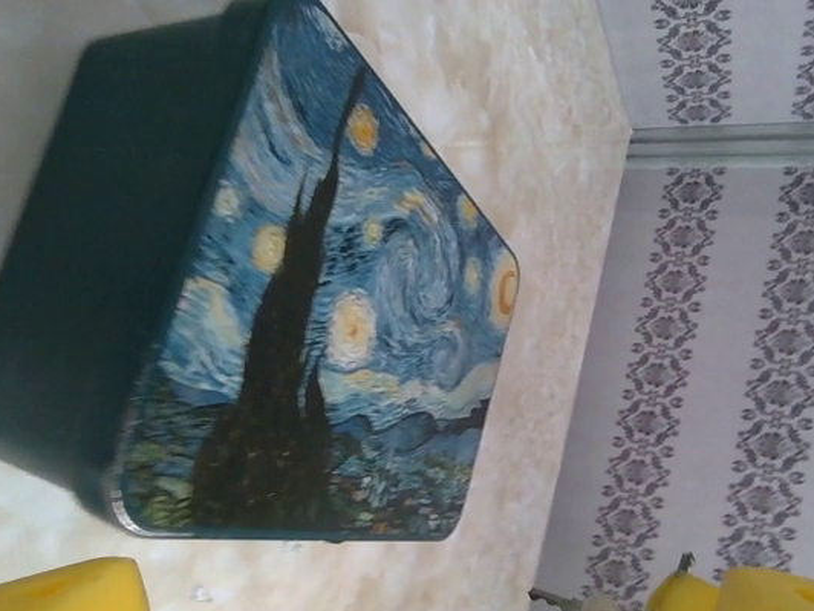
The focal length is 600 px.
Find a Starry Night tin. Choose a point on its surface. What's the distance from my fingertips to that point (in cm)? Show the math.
Where the fingertips would meet: pixel (431, 592), depth ≈ 9.4 cm
Starry Night tin: pixel (244, 330), depth ≈ 13.8 cm
Ahead = object depth - fingertip depth = 13.8 - 9.4 = 4.4 cm
Right of the fingertips ≈ -4.2 cm
Down from the fingertips ≈ -4.4 cm
Distance = √(ahead² + right² + down²) = √(4.4² + (-4.2)² + (-4.4)²) = 7.5 cm
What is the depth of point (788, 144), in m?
0.703
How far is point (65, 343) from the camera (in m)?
0.133
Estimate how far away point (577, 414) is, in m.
0.754
